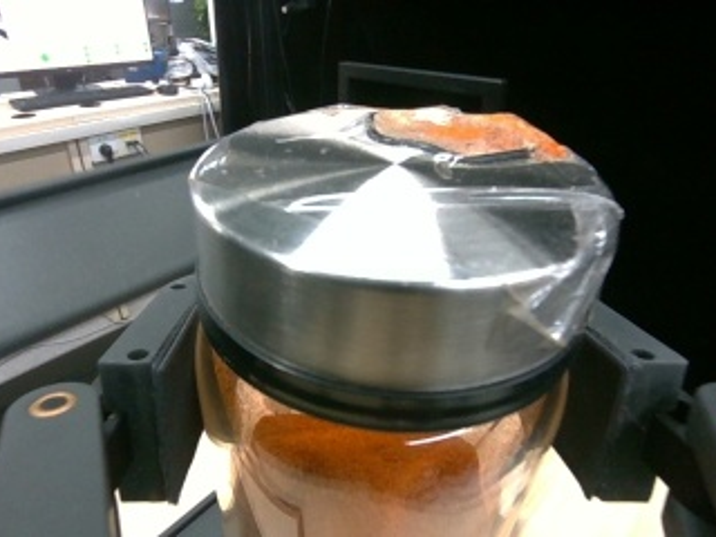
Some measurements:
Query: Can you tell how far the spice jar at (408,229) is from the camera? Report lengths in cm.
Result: Approx. 6.0 cm
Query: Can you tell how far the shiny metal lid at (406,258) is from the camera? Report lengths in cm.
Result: Approx. 5.7 cm
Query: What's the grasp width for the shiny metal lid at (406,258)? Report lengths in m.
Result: Approx. 0.054 m
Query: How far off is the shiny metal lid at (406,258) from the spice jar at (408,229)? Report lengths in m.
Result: Approx. 0.005 m
